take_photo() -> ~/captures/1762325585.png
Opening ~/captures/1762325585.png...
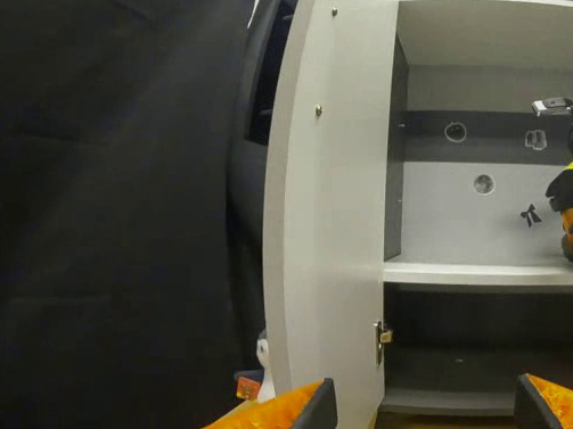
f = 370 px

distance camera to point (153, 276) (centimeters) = 76.8
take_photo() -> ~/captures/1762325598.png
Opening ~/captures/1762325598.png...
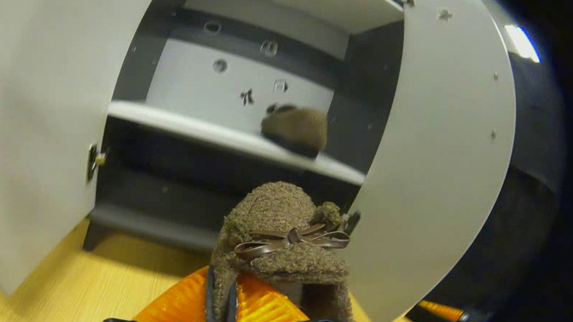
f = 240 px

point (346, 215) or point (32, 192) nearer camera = point (32, 192)
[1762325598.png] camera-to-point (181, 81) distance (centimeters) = 53.2
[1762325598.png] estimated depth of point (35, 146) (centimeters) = 11.6
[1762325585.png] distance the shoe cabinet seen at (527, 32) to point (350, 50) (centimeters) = 40.7
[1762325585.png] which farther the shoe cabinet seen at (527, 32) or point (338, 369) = shoe cabinet seen at (527, 32)
